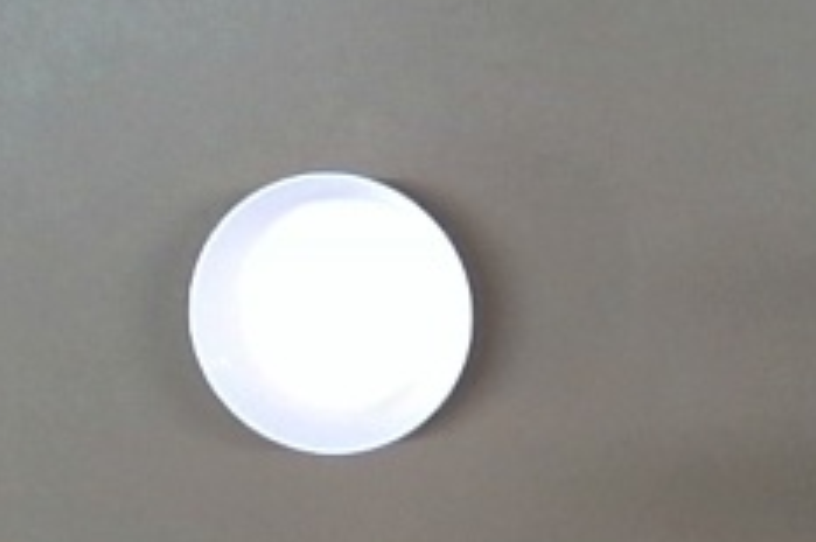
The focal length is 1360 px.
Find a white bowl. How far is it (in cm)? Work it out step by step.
Position in the image: (330, 305)
Edges: (190, 312), (471, 312)
Apparent size = 471 - 190 = 281 px
Physical size ~ 12.2 cm
Distance = focal length * physical size / apparent size = 1360 * 12.2 / 281 = 59.0 cm
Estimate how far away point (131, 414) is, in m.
0.63
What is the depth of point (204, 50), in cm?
59.3
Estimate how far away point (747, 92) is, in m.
0.59
